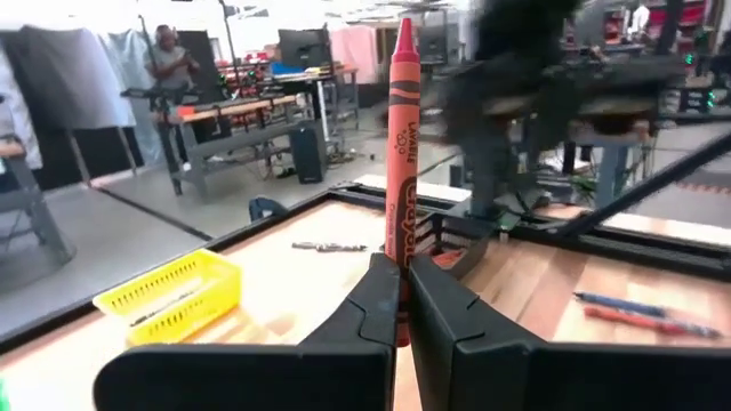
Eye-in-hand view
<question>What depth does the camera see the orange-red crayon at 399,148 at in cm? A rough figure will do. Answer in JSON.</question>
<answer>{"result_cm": 10}</answer>
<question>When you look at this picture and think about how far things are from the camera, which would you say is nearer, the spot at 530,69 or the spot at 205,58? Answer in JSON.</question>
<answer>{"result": "spot at 530,69"}</answer>
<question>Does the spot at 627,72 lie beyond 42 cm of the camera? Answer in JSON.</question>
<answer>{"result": false}</answer>
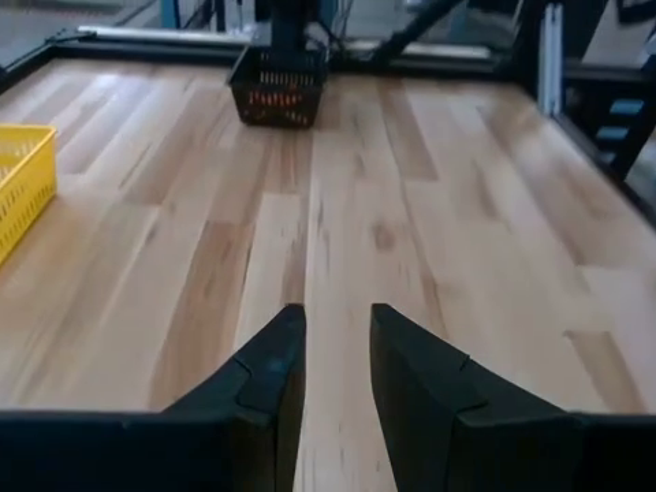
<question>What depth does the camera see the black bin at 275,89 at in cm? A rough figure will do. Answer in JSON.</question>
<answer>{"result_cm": 49}</answer>
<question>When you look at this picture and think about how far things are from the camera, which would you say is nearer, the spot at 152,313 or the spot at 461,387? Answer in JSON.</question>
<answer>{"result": "spot at 461,387"}</answer>
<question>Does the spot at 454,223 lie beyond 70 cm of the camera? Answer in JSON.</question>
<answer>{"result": false}</answer>
